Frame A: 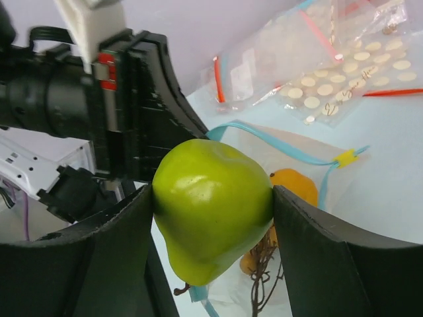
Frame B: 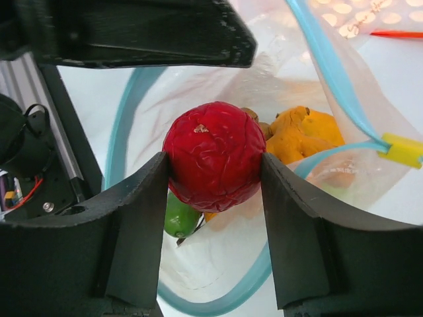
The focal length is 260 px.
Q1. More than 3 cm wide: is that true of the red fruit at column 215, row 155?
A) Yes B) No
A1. A

